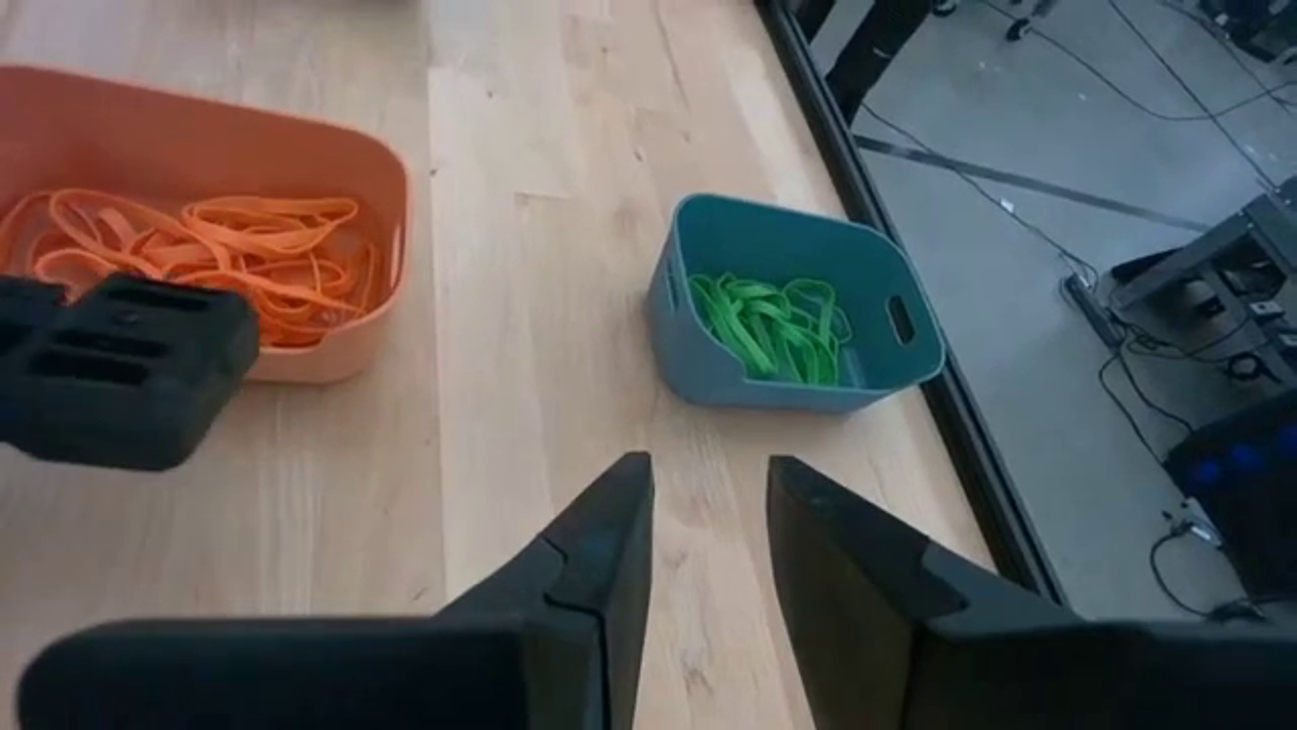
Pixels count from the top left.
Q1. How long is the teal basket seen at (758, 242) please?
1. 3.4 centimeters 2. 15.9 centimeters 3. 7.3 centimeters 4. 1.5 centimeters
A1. 2. 15.9 centimeters

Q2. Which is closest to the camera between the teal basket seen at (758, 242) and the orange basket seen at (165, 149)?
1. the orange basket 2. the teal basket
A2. 1. the orange basket

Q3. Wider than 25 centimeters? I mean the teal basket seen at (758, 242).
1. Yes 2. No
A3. 2. No

